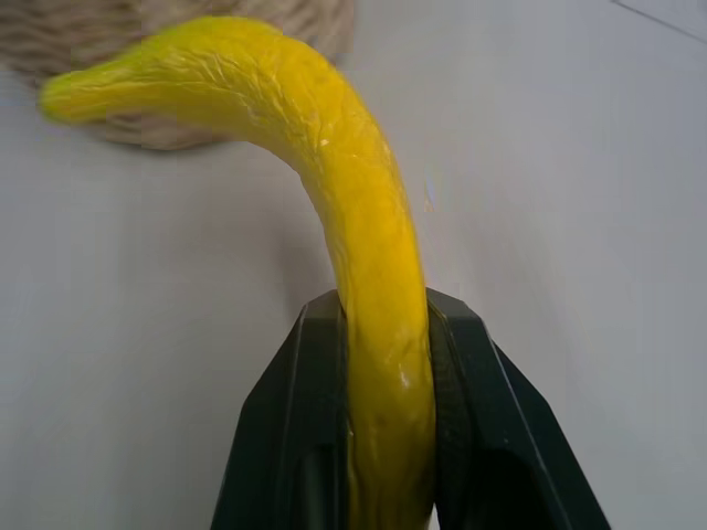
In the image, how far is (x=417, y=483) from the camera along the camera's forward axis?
0.07m

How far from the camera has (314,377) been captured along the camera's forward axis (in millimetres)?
60

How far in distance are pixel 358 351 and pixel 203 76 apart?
0.07 metres

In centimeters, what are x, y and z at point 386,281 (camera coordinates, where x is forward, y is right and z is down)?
(7.2, 0.6, 0.3)

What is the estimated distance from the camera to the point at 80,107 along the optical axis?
4.24 inches

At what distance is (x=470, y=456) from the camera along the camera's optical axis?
5.6cm

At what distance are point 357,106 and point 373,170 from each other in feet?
0.05

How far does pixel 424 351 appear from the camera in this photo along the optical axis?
69 millimetres

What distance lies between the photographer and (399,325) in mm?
69

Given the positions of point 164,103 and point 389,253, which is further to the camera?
point 164,103

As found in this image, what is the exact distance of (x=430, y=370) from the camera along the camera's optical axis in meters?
0.07

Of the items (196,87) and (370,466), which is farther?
(196,87)

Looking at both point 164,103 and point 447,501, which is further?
point 164,103

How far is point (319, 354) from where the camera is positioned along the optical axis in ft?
0.21

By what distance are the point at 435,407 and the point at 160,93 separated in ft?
0.29

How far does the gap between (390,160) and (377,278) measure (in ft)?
0.08

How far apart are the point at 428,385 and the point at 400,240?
0.02 m

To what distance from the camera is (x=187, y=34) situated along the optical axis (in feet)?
0.31

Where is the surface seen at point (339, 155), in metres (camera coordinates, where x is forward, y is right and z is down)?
(0.081, -0.001, -0.020)

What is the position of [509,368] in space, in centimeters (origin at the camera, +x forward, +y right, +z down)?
(6.4, 2.4, 1.5)
